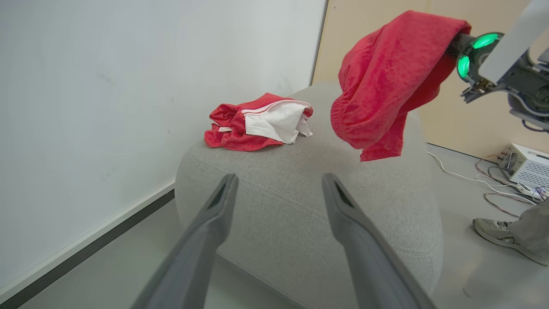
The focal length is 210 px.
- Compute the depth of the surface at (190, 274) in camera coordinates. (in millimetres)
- 62 mm
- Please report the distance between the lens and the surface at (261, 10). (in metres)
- 0.812 m
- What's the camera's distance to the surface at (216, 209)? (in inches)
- 3.3 in
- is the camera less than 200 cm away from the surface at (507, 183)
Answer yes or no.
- Yes
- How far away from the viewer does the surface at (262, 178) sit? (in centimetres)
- 39.3 cm
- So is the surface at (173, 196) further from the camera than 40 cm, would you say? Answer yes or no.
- Yes
